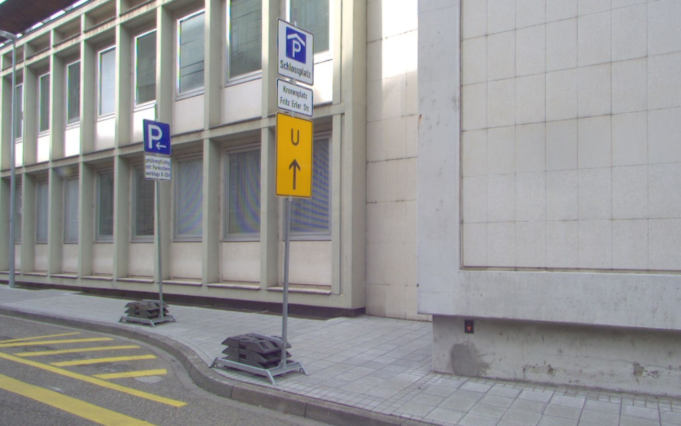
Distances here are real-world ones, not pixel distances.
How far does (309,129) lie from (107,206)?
12032 mm

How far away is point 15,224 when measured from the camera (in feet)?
55.3

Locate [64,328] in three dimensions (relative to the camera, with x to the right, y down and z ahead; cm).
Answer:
(-552, 222, 930)

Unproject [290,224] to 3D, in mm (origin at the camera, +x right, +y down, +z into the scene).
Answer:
(-1128, 264, 10555)

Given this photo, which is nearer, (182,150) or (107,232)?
(182,150)

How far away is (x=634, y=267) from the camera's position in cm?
445

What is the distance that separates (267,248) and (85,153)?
8.15m

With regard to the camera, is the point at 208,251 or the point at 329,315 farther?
the point at 208,251

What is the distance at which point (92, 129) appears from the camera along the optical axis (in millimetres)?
15145

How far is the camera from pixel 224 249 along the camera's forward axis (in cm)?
1157

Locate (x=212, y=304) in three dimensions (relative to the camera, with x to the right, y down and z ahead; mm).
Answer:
(-3159, 2184, 11432)

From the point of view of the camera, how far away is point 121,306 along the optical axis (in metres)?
11.2

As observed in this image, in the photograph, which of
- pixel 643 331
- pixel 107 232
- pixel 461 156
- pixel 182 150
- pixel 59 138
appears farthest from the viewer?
pixel 59 138

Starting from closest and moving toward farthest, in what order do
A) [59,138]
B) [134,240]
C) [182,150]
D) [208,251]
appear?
[208,251]
[182,150]
[134,240]
[59,138]

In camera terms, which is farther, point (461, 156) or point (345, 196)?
point (345, 196)

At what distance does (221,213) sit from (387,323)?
534cm

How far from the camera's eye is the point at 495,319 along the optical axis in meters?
4.97

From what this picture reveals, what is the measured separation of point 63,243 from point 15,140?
13.9ft

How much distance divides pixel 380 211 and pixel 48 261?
13242mm

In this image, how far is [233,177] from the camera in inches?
468

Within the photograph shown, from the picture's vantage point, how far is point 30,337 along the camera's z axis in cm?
808

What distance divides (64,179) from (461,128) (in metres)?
15.3

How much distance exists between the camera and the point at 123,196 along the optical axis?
13.8 m
